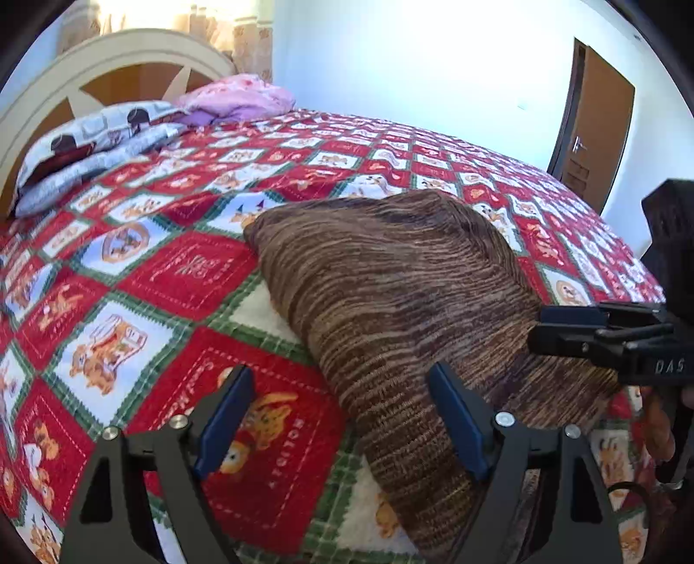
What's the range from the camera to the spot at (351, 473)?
9.6 cm
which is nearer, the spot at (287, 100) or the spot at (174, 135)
the spot at (174, 135)
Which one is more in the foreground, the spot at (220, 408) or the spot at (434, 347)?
the spot at (220, 408)
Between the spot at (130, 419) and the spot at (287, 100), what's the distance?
140.1 cm
